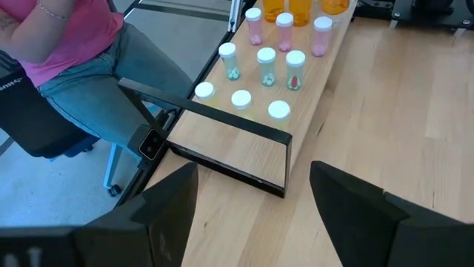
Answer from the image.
Tell me the along-axis distance from the gripper's tips to the orange bottle at (270,12).
It's 420 mm.
Is the tool tip left of the small pink medicine bottle at (323,22)?
yes
In the left-right direction, how far is the orange bottle at (270,12) from the fingers?
54 mm to the right, more or less.
Along the direction of approach, how far does the small pink medicine bottle at (323,22) lie ahead of the tips?
304 mm forward.
